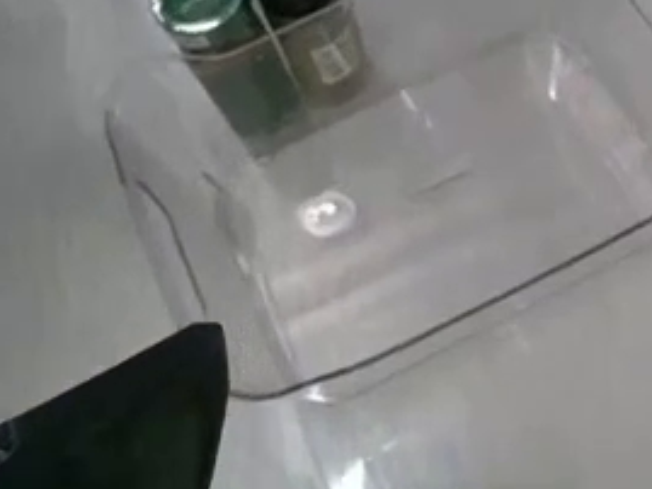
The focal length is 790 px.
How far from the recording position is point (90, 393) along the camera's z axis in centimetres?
8.5

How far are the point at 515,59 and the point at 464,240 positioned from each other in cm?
11.6

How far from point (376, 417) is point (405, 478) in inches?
1.30

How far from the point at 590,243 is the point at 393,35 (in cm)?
16.8

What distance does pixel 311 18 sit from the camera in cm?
38.5

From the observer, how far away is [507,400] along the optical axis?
38.9 cm

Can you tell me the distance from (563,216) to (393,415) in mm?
138

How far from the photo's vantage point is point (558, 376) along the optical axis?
388mm

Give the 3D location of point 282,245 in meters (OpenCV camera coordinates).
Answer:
(-0.022, 0.000, 0.442)

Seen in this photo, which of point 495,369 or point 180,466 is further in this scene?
point 495,369

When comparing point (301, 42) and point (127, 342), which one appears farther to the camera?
point (127, 342)

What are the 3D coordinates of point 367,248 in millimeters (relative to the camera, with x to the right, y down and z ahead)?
(24, 2, 432)

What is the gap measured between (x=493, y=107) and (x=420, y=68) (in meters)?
0.05

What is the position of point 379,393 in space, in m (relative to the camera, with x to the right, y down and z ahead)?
(0.028, 0.076, 0.404)

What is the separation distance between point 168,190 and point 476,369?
0.17 metres

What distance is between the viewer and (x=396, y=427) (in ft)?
1.30

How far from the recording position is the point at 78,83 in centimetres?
50.4

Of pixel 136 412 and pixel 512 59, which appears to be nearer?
pixel 136 412

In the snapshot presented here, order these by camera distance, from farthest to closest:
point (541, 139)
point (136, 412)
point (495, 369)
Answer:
point (541, 139), point (495, 369), point (136, 412)

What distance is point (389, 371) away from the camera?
16.03 inches

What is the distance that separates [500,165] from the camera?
0.43 metres

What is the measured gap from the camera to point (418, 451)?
0.39 metres

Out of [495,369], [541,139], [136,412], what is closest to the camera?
[136,412]
